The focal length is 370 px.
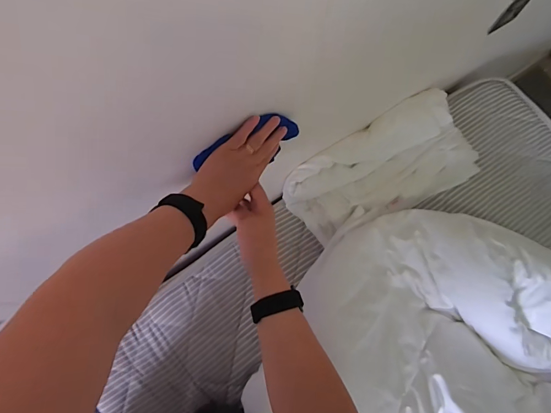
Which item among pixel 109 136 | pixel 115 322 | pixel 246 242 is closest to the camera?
pixel 115 322

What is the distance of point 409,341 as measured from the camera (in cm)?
69.2

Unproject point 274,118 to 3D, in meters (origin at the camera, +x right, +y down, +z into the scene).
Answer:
(-0.001, -0.122, 0.517)

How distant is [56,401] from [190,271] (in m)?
0.622

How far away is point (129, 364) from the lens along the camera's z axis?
799 mm

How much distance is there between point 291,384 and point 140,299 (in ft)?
0.638

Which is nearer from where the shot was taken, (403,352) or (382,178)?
(403,352)

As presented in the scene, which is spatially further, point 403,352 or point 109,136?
point 403,352

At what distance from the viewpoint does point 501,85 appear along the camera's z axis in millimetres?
974

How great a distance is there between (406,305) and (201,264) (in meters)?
0.455

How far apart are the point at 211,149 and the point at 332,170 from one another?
394 mm

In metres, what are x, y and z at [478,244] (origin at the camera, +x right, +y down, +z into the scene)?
(0.373, 0.069, 0.681)

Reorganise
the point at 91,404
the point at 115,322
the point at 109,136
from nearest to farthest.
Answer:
the point at 91,404
the point at 115,322
the point at 109,136

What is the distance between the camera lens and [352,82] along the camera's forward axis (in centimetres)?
86.5

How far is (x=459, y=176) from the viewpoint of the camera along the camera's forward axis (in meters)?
0.905

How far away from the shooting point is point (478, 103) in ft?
3.243

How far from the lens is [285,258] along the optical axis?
880 millimetres

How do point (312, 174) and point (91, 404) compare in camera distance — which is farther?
point (312, 174)

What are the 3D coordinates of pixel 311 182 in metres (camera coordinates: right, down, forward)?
(0.079, -0.053, 0.814)

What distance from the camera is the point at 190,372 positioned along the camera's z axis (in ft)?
2.714

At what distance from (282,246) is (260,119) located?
1.457ft

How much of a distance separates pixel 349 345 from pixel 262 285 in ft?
0.822

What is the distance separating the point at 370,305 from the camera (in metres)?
0.657
